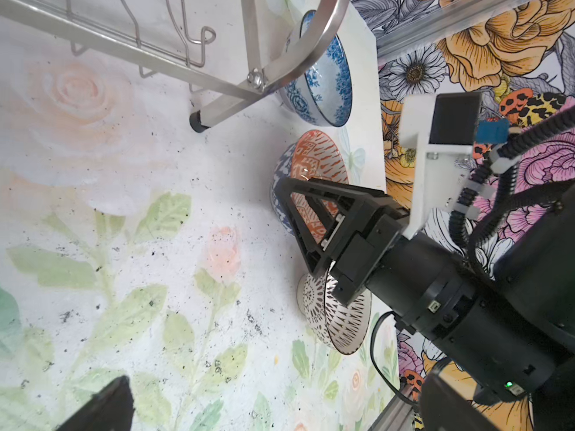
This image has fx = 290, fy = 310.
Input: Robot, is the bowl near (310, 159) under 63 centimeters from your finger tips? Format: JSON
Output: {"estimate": true}
